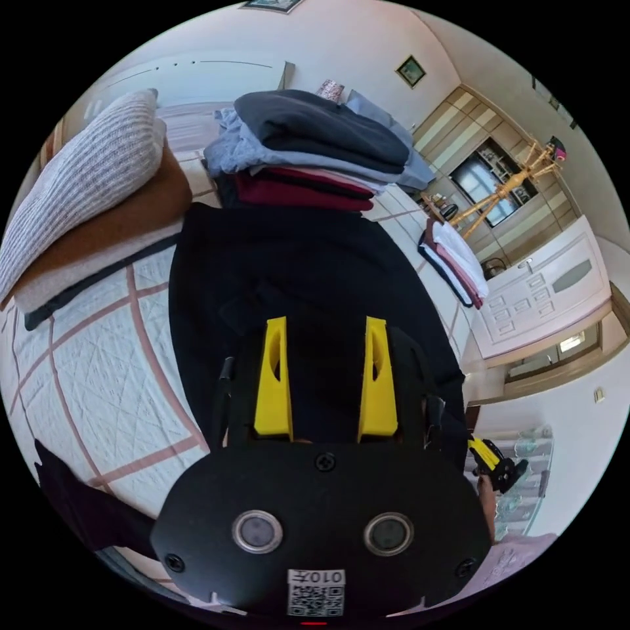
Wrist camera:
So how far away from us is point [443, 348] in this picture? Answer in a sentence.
The estimated depth of point [443, 348] from the camera is 0.377 m.
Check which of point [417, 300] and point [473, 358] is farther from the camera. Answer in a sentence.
Measured from the camera, the farther of point [417, 300] and point [473, 358] is point [473, 358].
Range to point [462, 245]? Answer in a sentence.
The distance between the camera and point [462, 245] comes out to 0.533 m.
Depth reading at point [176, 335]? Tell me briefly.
From the lens, point [176, 335] is about 0.178 m away.
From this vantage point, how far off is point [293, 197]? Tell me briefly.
In camera coordinates, point [293, 197] has a depth of 0.282 m.
